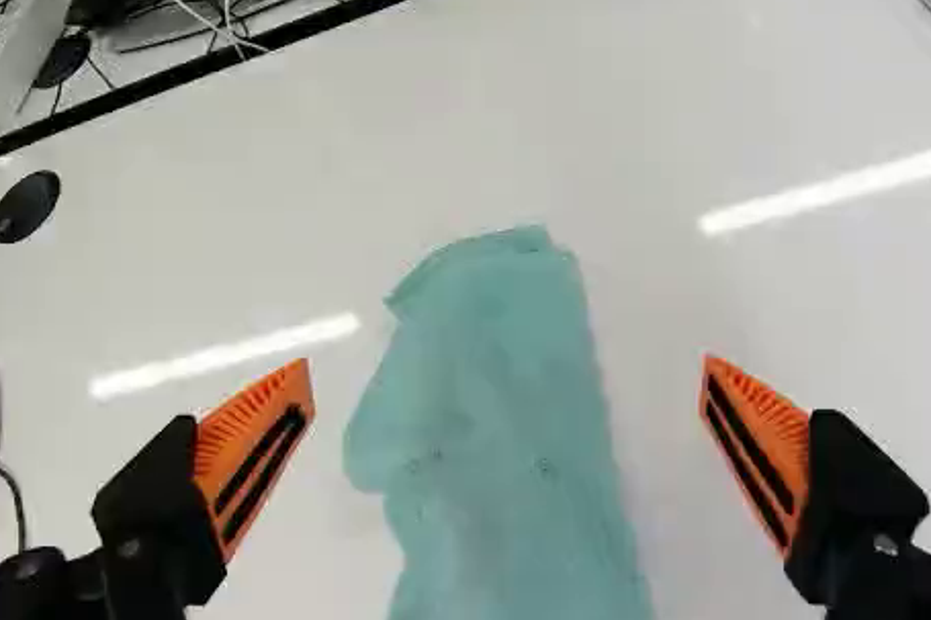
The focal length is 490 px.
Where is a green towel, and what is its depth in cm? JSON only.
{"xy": [477, 428], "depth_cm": 30.2}
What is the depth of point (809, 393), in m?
0.289
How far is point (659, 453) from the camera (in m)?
0.294
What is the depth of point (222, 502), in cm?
12.5
